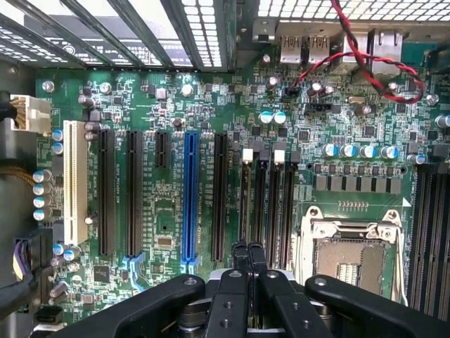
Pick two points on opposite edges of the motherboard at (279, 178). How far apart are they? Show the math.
Real size: about 27.1 cm
Edge pixels: (36, 194), (417, 170)
Size in the image = sqrt((417 - 36)^2 + (194 - 170)^2) = 382 px
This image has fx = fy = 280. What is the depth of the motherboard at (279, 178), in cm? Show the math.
Distance from the camera = focal length * real size / size in the image = 280 * 27.1 / 382 = 19.9 cm
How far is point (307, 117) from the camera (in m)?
0.194
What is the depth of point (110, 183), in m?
0.197
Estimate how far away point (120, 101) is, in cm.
19.6
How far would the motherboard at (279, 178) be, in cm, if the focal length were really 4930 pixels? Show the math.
Distance from the camera = focal length * real size / size in the image = 4930 * 27.1 / 382 = 349.7 cm
